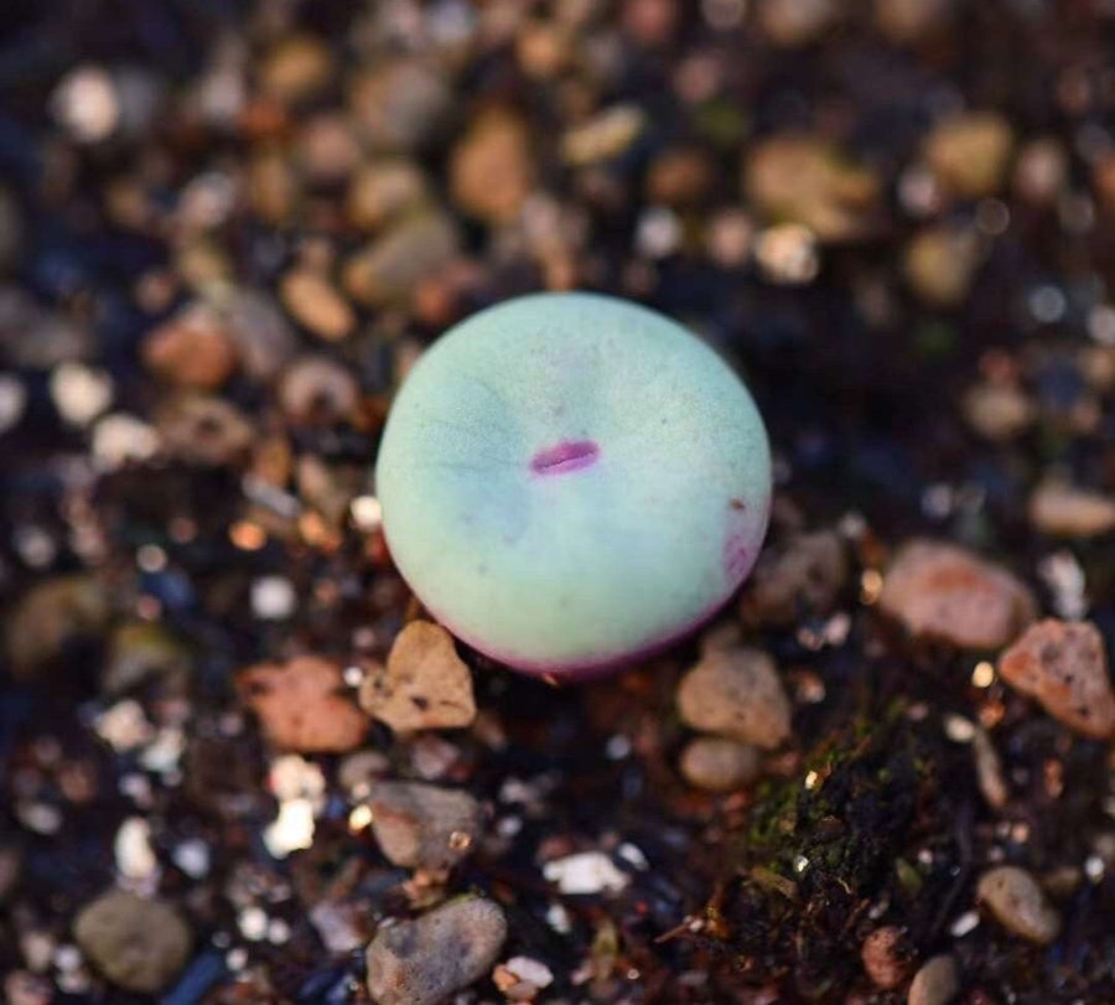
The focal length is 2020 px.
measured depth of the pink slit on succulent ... 6 cm.
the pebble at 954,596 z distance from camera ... 7 cm.
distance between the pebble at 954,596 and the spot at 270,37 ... 4 cm.
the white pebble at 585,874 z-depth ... 7 cm.
